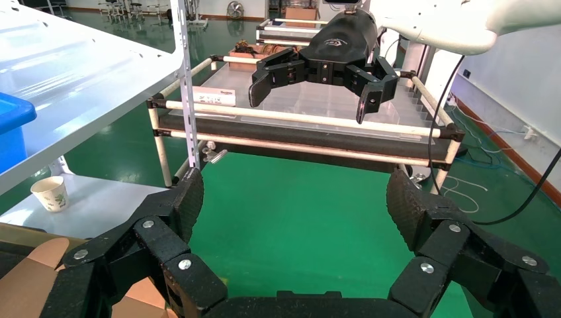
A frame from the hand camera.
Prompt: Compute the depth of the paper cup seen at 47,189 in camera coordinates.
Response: 76.5 centimeters

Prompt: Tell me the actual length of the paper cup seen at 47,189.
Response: 9.4 centimeters

